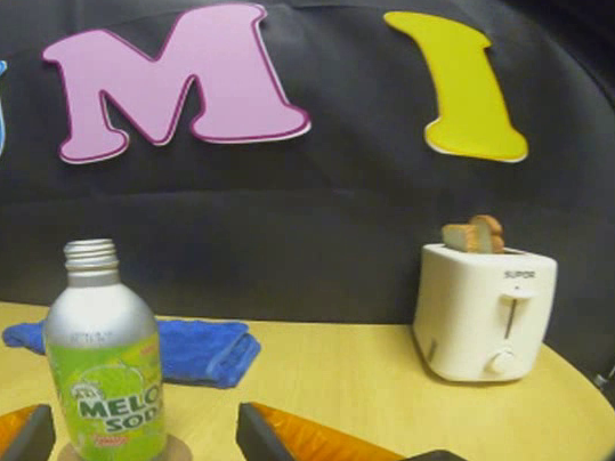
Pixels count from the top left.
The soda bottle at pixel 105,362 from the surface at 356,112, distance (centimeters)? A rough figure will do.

About 44 cm

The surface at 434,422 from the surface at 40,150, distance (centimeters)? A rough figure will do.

About 66 cm

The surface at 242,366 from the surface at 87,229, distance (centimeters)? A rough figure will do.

About 35 cm

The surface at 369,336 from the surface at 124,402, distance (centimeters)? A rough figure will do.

About 39 cm

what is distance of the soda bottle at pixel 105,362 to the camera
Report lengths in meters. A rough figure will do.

About 0.14 m

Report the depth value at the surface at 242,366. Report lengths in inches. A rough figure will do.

About 14 in

